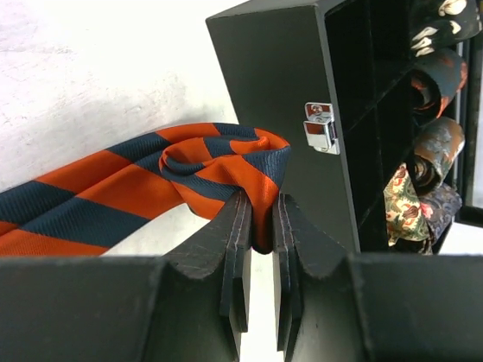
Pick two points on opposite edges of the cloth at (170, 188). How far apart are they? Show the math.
True span ≈ 11.0 cm
Edge pixels: (8, 190), (279, 187)
Apparent span = √((279 − 8)² + (190 − 187)²) = 271 px
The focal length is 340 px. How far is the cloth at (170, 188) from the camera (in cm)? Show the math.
Distance = focal length × true span ÷ apparent span = 340 × 11.0 ÷ 271 = 13.8 cm
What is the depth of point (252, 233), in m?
0.12
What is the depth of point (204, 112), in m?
0.21
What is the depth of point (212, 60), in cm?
20.6
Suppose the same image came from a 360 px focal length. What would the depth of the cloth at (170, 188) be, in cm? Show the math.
Distance = focal length × true span ÷ apparent span = 360 × 11.0 ÷ 271 = 14.6 cm
